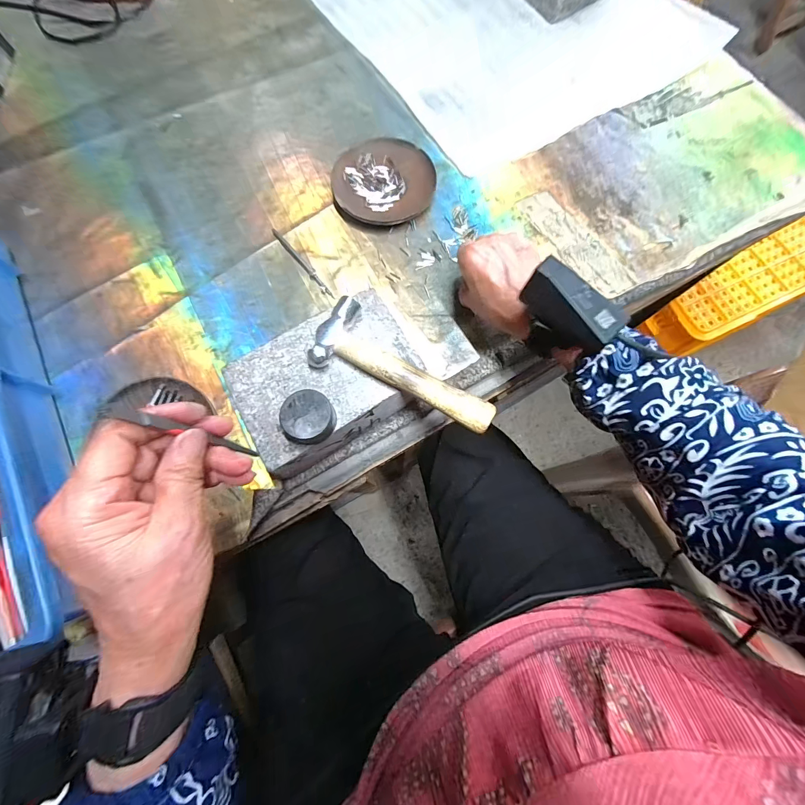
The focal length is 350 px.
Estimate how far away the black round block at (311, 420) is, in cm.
26.4
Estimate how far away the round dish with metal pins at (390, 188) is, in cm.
39.9
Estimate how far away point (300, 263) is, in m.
0.371
